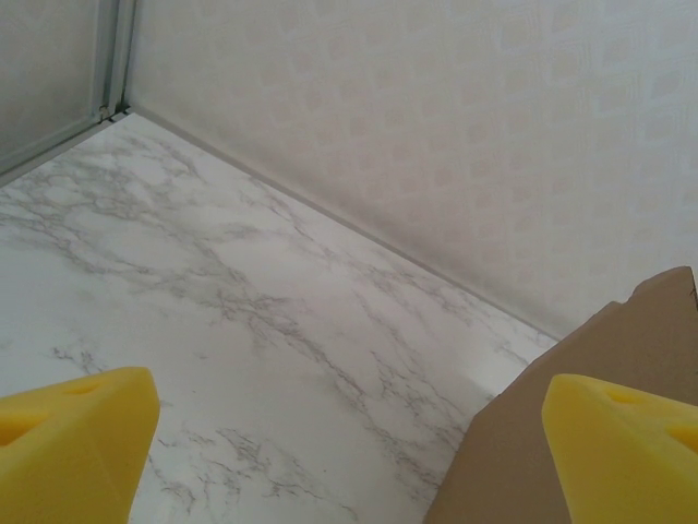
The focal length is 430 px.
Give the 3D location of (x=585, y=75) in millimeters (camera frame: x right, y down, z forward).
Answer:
(252, -195, 448)

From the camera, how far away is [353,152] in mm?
567

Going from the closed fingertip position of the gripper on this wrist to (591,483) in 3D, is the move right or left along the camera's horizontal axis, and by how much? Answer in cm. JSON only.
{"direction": "right", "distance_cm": 4.4}

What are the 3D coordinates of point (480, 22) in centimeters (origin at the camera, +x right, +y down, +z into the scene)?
(13.8, -24.8, 44.1)

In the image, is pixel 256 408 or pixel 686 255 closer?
pixel 256 408

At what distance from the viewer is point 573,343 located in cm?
32.4

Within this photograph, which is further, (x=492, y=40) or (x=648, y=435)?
(x=492, y=40)

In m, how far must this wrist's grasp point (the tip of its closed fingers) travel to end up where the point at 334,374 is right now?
0.342

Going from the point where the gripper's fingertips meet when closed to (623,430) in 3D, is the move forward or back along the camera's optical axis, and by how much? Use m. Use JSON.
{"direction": "back", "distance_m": 0.026}

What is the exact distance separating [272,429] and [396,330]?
0.656 feet

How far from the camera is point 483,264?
2.069 ft

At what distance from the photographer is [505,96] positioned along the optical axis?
48.0cm

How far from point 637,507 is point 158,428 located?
0.330 metres

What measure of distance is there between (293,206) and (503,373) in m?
0.349

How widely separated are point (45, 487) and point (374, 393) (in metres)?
0.391

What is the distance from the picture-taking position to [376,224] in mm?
629

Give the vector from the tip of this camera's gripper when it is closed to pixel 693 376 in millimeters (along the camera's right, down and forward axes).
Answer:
(162, 25, 104)

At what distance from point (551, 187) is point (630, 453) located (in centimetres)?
52.5

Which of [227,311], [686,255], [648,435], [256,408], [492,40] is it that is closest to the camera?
[648,435]

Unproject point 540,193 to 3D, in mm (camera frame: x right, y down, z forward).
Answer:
(246, -84, 541)

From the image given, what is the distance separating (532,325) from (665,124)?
317mm

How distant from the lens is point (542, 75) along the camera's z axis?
18.04 inches

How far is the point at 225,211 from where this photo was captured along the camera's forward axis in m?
0.513

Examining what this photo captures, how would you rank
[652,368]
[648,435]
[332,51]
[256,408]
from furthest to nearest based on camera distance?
[332,51], [256,408], [652,368], [648,435]

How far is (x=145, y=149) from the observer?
52.4 cm

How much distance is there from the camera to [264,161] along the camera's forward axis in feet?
1.995

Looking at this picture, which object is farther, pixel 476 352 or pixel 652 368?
pixel 476 352
